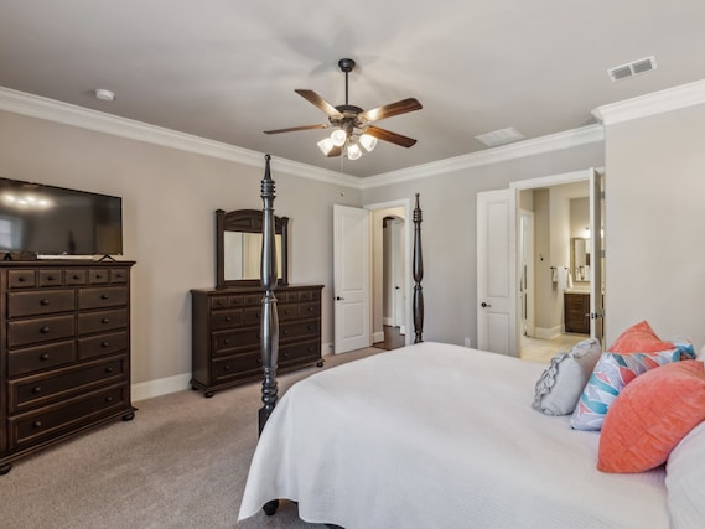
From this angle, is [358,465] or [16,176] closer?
[358,465]

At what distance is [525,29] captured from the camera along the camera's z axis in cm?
218

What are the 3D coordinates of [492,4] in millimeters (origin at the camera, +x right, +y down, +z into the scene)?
(729, -1354, 1972)

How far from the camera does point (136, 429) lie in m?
3.03

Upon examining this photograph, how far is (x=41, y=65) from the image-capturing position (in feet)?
8.41

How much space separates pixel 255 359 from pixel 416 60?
3.24 meters

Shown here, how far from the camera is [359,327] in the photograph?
18.7ft

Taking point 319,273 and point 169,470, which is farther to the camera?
point 319,273

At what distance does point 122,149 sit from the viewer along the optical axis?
360 centimetres

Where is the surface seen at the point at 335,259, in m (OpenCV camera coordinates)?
(-0.24, -0.07, 5.37)

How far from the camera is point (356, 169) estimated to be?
5324 mm

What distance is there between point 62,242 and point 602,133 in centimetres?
482

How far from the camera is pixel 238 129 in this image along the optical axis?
3.78m

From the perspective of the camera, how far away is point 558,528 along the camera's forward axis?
1.09 m

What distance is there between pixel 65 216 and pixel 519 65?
3514 millimetres

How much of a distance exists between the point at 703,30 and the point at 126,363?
4611 millimetres

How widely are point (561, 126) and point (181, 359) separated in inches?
177

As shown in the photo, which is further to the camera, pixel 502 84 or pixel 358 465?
pixel 502 84

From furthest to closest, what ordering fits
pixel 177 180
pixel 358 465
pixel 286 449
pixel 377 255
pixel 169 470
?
pixel 377 255 > pixel 177 180 > pixel 169 470 > pixel 286 449 > pixel 358 465

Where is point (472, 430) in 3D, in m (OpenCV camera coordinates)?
(0.47, 0.65, 1.49)

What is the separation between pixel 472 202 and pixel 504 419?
11.5 feet

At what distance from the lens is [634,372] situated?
151cm

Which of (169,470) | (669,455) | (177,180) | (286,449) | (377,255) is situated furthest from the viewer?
(377,255)
